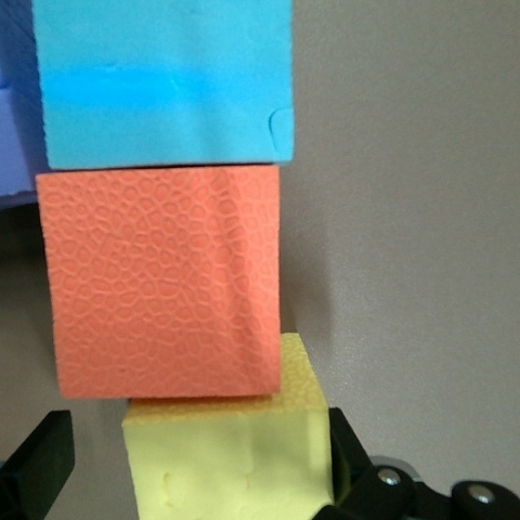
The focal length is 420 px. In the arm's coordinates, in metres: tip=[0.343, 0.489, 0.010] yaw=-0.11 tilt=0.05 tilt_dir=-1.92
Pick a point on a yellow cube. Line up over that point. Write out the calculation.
Yellow cube: pixel (228, 454)
Spot straight below the gripper: (197, 414)
Gap right in the picture ~ 0.012 m
Gap up in the picture ~ 0.013 m (as if seen from straight overhead; perspective puts the point's pixel below the landing spot)
Picture right, in the arm's axes = (cos(yaw), sin(yaw)) = (cos(-0.11), sin(-0.11)) = (0.994, -0.110)
Picture up, in the arm's axes = (-sin(yaw), cos(yaw)) = (0.110, 0.994)
Move = gap right * picture right + gap up * picture up = 0.012 * (0.994, -0.110) + 0.013 * (0.110, 0.994) = (0.013, 0.012) m
Goal = tip + move = (0.343, 0.489) + (0.013, 0.012) = (0.356, 0.501) m
Length of the move = sqrt(0.013**2 + 0.012**2) = 0.018 m
Lined up before the move (within 0.02 m)? 0.018 < 0.02, so yes
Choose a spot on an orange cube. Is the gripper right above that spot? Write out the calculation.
Orange cube: pixel (163, 287)
Spot straight below the gripper: (197, 414)
Gap right in the picture ~ -0.004 m
Gap up in the picture ~ 0.062 m
Picture right, in the arm's axes = (cos(yaw), sin(yaw)) = (cos(-0.11), sin(-0.11)) = (0.994, -0.110)
Picture up, in the arm's axes = (-sin(yaw), cos(yaw)) = (0.110, 0.994)
Move = gap right * picture right + gap up * picture up = -0.004 * (0.994, -0.110) + 0.062 * (0.110, 0.994) = (0.003, 0.062) m
Goal = tip + move = (0.343, 0.489) + (0.003, 0.062) = (0.346, 0.551) m
Length of the move = sqrt(0.003**2 + 0.062**2) = 0.062 m
Lined up (within 0.02 m)? 0.062 >= 0.02, so no
